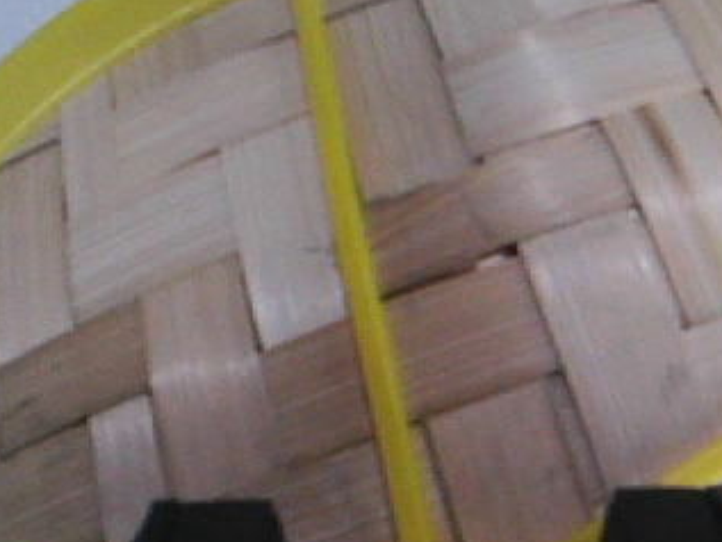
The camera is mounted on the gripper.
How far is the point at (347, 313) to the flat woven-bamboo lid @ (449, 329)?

0.013 metres

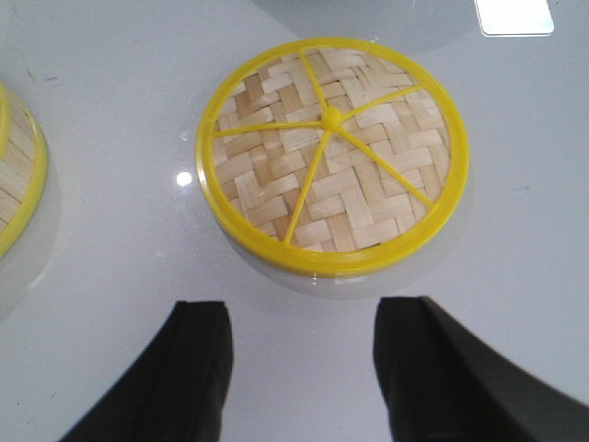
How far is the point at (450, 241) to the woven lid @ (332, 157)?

0.112 metres

